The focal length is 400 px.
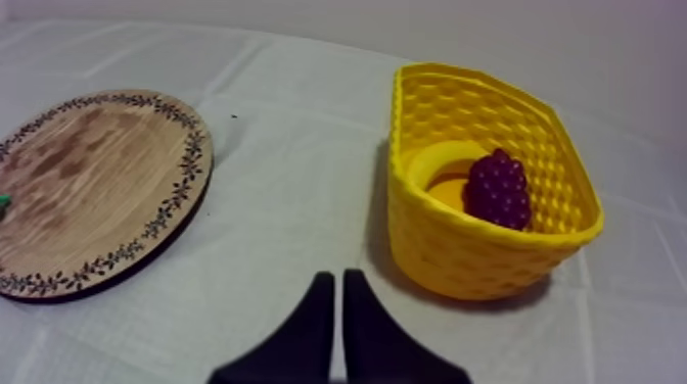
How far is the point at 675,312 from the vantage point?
332 mm

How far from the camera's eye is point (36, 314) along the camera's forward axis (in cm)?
23.6

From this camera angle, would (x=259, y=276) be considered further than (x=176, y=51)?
No

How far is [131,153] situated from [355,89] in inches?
11.78

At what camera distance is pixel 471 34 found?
1.917ft

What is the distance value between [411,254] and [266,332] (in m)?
0.12

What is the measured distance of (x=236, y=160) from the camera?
39.5 centimetres

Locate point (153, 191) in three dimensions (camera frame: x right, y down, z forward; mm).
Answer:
(-188, -2, 339)

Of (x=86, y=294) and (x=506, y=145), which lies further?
(x=506, y=145)

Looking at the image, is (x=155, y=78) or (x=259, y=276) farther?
(x=155, y=78)

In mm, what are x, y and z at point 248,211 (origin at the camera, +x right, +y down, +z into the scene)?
(-95, 16, 350)

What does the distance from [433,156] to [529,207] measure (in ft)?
0.35

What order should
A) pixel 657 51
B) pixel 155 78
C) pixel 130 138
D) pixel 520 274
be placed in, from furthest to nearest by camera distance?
pixel 657 51
pixel 155 78
pixel 130 138
pixel 520 274

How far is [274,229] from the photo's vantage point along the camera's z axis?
13.42 inches

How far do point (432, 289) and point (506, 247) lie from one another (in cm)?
8.4

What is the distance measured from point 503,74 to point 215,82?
0.46 meters

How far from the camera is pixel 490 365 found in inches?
10.90

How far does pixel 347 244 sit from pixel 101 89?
1.326 ft

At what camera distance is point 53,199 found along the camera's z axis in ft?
1.03

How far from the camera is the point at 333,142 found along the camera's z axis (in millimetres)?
437

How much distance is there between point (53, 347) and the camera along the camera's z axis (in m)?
0.22

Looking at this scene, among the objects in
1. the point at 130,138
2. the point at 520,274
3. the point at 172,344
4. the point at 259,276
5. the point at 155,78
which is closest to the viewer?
the point at 172,344

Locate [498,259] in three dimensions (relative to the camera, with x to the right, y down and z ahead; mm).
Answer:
(99, 46, 260)
